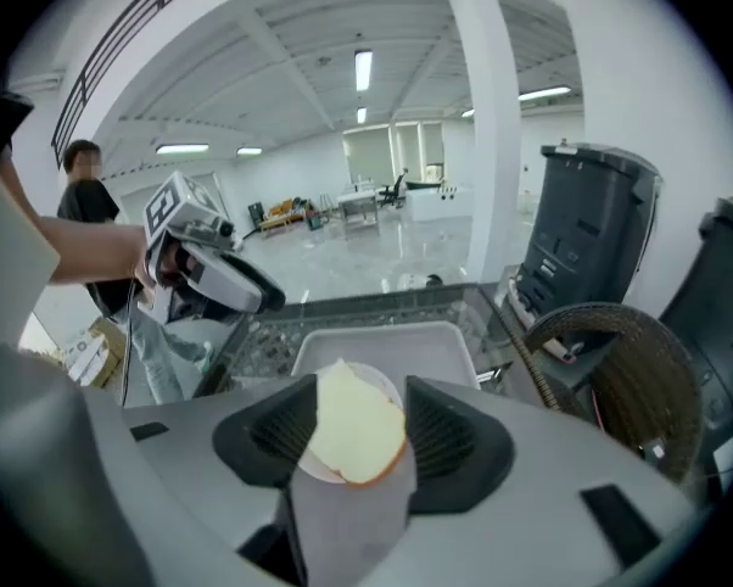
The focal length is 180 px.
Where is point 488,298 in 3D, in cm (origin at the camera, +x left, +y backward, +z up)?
(-21.2, -28.7, -1.1)

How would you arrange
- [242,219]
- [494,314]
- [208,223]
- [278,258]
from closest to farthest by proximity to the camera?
[208,223] → [494,314] → [278,258] → [242,219]

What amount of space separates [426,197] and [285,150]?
119.40 inches

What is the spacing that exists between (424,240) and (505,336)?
2306 mm

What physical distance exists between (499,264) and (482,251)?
176mm

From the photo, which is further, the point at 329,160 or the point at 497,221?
the point at 329,160

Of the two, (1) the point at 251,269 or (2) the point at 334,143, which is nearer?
(1) the point at 251,269

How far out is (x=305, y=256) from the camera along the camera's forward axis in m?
2.404

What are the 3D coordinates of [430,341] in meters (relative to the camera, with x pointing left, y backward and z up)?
(-0.088, -0.243, -0.066)

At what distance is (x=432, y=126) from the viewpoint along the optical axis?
303.7 cm

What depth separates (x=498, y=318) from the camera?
258mm

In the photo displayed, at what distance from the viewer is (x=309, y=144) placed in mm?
3021

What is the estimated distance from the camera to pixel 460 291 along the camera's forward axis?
32.6 centimetres

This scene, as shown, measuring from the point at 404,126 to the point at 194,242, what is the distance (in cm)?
466.4

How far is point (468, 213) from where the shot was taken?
2.816m

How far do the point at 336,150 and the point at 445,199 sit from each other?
2421 mm

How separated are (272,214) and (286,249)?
160.9 centimetres

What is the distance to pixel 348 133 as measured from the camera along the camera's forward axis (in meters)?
3.041

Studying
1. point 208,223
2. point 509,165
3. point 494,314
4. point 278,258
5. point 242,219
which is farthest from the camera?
point 242,219

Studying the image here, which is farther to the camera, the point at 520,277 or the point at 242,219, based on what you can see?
the point at 242,219

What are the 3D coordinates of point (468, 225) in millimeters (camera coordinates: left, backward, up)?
(-1583, -2553, 1035)

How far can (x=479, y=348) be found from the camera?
0.233 meters

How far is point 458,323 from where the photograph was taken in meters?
0.277
